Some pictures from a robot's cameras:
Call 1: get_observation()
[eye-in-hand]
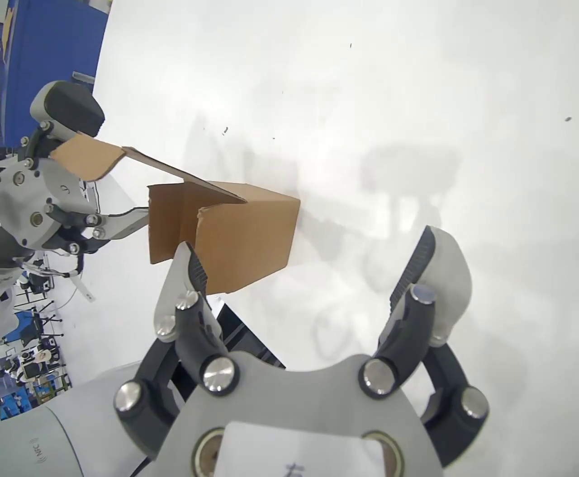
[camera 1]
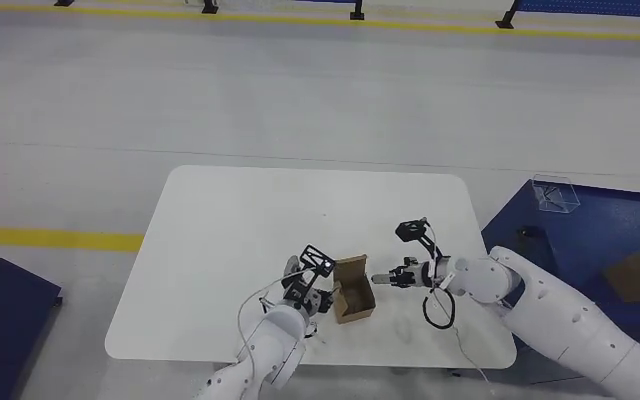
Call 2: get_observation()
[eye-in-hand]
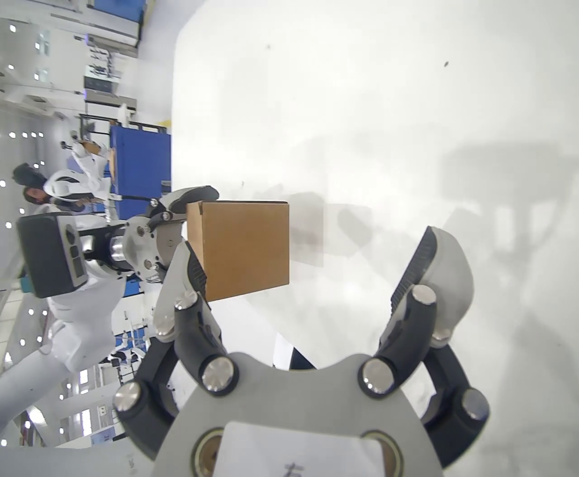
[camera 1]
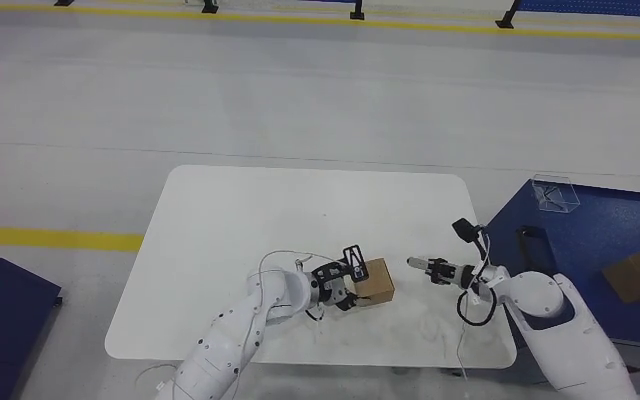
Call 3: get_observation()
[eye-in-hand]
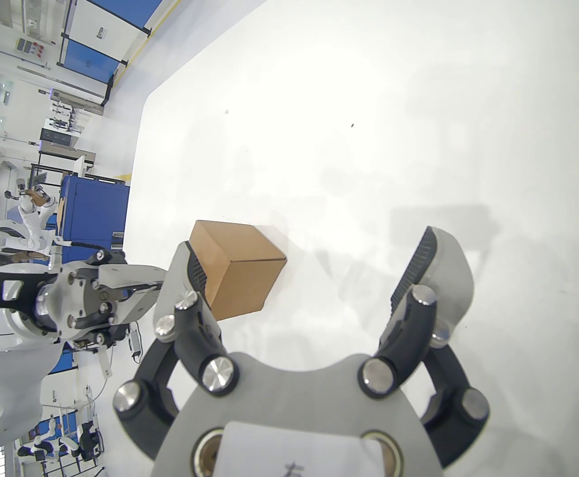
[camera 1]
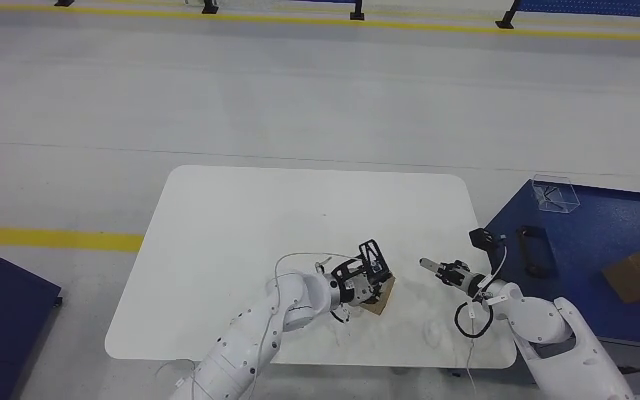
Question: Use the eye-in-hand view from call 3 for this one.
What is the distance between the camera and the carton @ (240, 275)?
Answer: Roughly 21.4cm

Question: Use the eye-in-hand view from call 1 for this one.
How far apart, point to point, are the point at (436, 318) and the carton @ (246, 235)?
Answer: Roughly 13.6cm

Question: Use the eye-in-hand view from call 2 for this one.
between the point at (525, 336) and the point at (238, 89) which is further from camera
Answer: The point at (238, 89)

